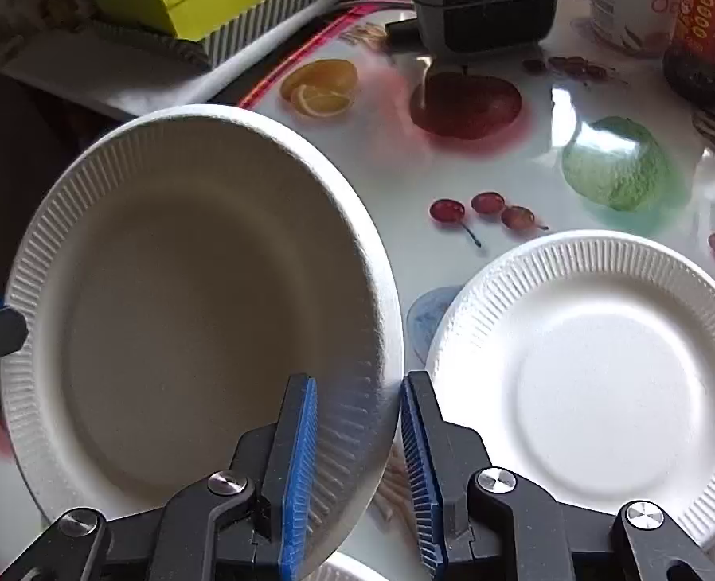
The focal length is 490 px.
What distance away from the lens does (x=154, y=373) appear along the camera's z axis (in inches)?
6.29

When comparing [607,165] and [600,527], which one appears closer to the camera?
[600,527]

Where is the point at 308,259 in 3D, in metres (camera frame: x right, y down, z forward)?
(-0.014, -0.009, 0.144)

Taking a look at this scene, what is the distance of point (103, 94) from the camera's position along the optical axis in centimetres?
46.9

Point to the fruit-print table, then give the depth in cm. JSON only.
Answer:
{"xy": [633, 118], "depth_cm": 29.9}

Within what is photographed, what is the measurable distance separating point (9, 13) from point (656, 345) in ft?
3.547

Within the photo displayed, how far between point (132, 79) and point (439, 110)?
0.356m

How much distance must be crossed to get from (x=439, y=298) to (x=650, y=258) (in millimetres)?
117

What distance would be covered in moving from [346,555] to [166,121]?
195mm

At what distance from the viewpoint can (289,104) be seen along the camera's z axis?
0.366 metres

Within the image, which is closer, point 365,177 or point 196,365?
point 196,365

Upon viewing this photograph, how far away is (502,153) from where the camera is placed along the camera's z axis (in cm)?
30.3

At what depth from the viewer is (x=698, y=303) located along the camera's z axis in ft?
0.692

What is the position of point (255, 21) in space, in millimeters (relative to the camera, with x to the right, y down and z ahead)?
(-104, -274, 439)

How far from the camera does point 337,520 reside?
0.121 m

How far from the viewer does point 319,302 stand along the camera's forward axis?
141 millimetres

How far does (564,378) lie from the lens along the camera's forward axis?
0.216m

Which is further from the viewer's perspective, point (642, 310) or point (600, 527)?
point (642, 310)
